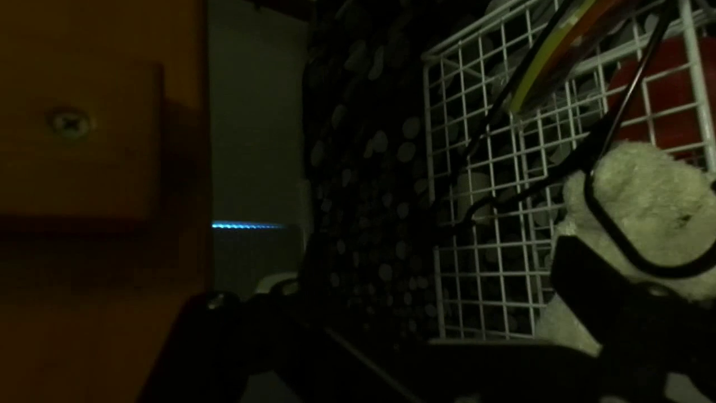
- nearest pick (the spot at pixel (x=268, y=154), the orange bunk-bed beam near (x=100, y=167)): orange bunk-bed beam near (x=100, y=167)
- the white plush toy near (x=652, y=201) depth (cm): 23.1
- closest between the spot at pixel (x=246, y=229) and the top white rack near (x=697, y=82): top white rack near (x=697, y=82)
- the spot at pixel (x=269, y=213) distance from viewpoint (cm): 130.5
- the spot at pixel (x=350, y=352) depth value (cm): 8.4
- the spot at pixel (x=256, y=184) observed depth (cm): 129.3
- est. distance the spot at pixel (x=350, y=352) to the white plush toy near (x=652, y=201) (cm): 22.5
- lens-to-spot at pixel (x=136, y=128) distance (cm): 11.5
